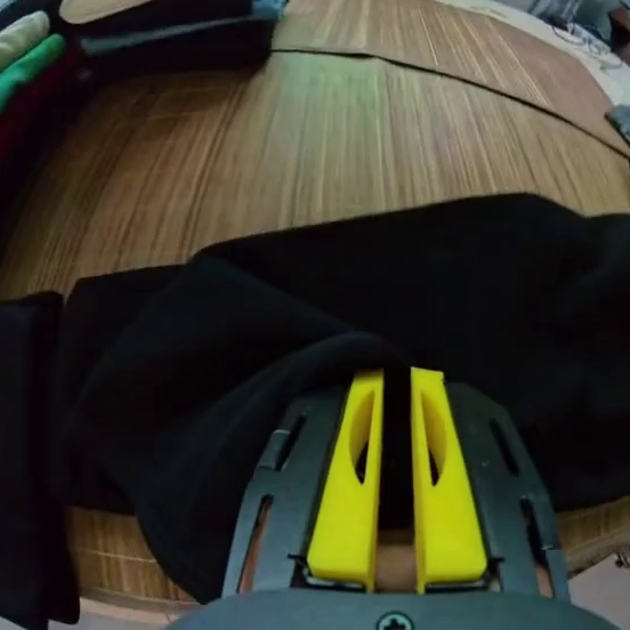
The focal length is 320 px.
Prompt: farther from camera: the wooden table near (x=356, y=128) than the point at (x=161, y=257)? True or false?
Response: true

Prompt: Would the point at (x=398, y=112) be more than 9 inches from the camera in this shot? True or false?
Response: true

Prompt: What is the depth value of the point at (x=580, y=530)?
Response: 0.18 metres

